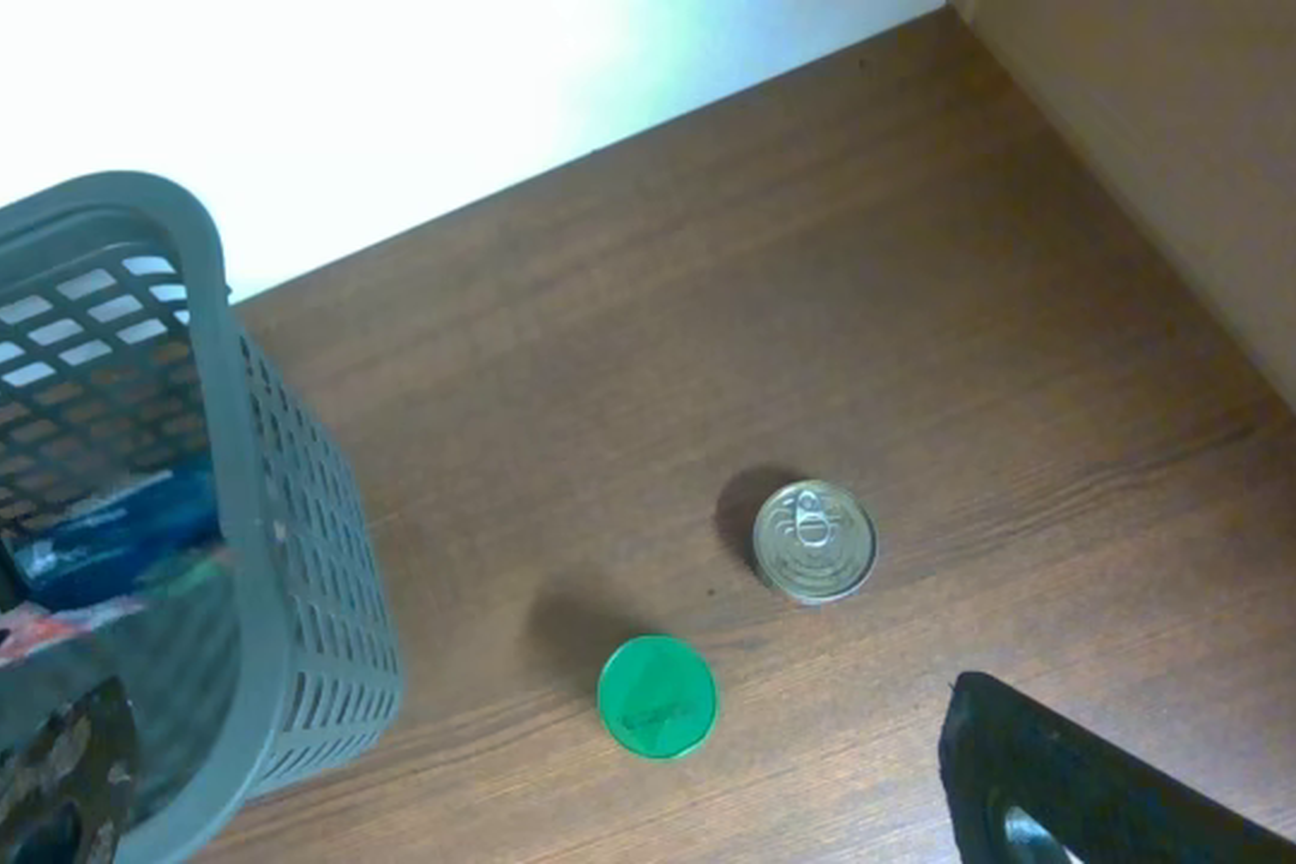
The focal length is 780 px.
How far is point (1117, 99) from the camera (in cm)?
54.5
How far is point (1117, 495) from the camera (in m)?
0.500
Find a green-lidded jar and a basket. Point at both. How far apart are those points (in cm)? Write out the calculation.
Green-lidded jar: at (656, 675), depth: about 43.0 cm
Basket: at (27, 361), depth: about 43.8 cm
Offset across the image: about 39.6 cm
Depth offset = 43.8 - 43.0 = 0.8 cm
Straight-line distance = sqrt(offset across the image^2 + depth offset^2) = sqrt(39.6^2 + 0.8^2) = 39.6 cm
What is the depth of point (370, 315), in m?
0.648
